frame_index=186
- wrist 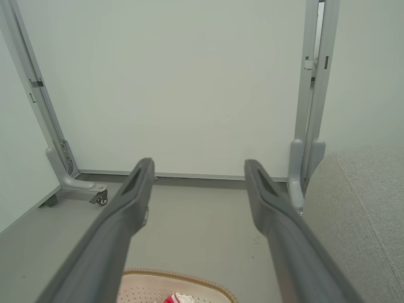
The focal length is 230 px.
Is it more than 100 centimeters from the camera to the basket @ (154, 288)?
nope
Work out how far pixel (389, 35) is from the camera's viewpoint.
approximately 62.3 centimeters
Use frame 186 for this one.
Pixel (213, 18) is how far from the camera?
approximately 69.6 centimeters
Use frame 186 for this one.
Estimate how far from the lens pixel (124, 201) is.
approximately 8.2 centimeters
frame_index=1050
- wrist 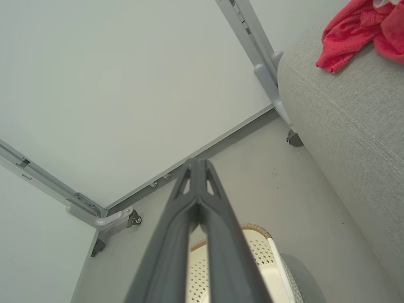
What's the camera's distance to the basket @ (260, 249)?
approximately 50.0 centimeters
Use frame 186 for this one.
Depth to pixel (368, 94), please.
approximately 69.6 centimeters
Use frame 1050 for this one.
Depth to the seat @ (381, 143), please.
approximately 24.1 centimeters
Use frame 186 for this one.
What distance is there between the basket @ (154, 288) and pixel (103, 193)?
approximately 55.5 centimeters
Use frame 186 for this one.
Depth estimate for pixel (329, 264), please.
approximately 6.1 centimeters
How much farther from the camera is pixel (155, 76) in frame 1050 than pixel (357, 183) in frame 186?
39.8 centimeters
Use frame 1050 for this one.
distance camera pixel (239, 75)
approximately 81.4 centimeters
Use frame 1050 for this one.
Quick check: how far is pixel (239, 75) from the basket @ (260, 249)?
approximately 58.2 centimeters
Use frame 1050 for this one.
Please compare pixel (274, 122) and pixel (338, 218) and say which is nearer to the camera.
pixel (338, 218)
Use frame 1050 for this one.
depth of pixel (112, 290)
approximately 82.2 centimeters
